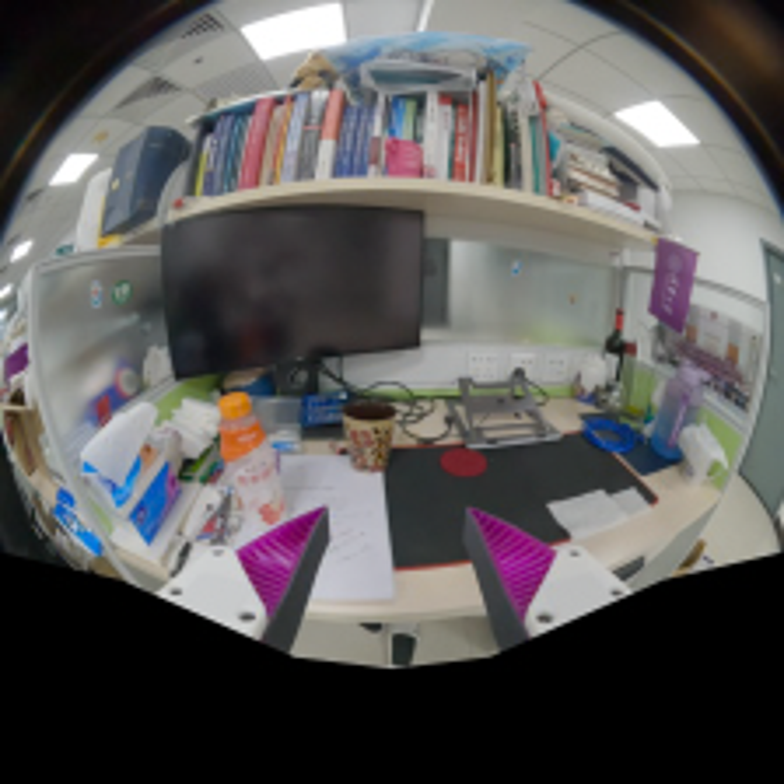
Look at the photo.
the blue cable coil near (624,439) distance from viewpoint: 56.4 cm
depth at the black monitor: 53.7 cm
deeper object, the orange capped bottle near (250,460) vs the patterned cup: The patterned cup
